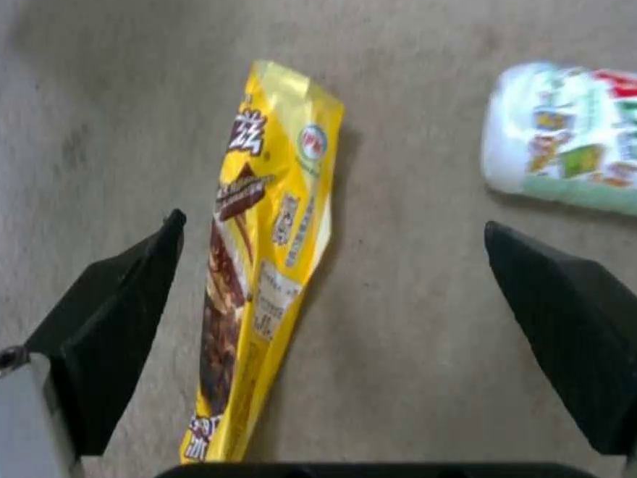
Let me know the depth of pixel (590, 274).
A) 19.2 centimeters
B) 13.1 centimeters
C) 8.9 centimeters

C) 8.9 centimeters

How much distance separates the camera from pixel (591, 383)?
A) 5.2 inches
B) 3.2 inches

B) 3.2 inches

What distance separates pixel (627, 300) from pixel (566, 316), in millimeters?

12 millimeters

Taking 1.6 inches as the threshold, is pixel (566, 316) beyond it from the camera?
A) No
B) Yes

B) Yes

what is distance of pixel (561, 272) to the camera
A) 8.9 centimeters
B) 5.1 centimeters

A) 8.9 centimeters

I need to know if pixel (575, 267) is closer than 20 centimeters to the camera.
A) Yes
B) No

A) Yes

